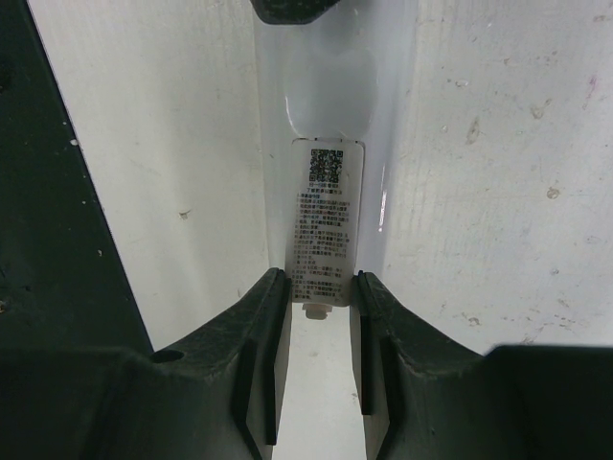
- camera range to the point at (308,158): 135 millimeters
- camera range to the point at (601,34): 130 millimeters
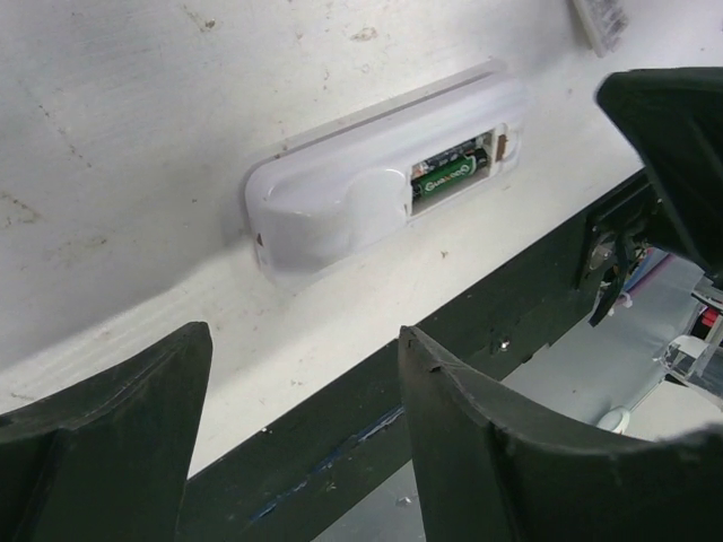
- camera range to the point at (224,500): 238 millimeters
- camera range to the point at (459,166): 204 millimeters
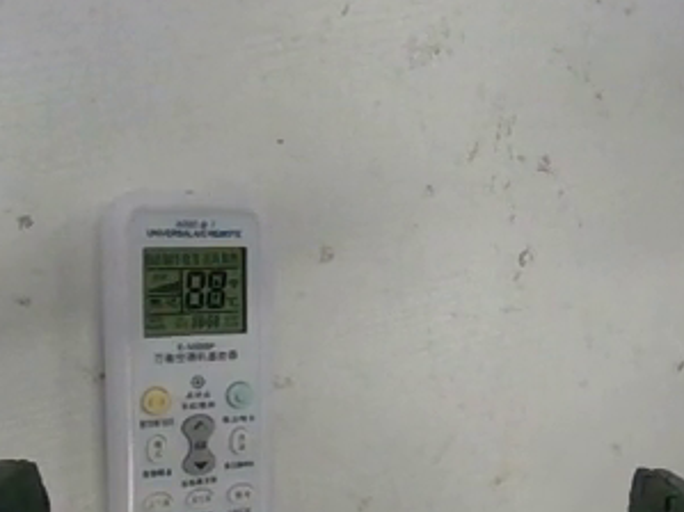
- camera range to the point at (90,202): 295 millimeters
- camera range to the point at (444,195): 345 millimeters
